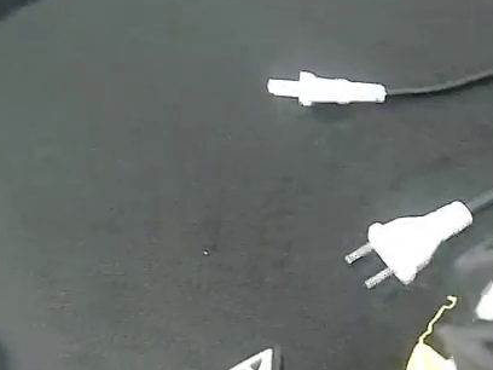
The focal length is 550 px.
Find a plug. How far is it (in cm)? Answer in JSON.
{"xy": [405, 242], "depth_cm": 21.5}
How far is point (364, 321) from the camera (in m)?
0.21
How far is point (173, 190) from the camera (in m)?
0.27
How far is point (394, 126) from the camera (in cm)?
26.4
